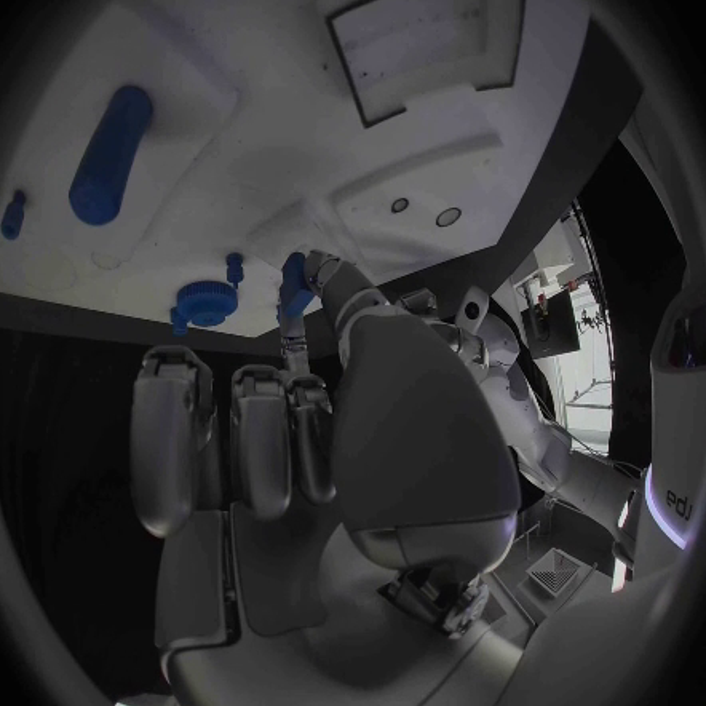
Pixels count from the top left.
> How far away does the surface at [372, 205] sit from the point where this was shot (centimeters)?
13 cm
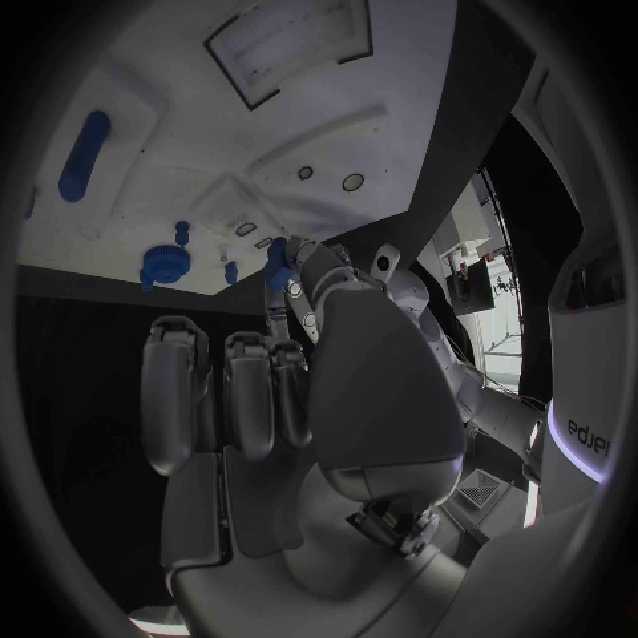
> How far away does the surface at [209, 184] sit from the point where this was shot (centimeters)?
12 cm
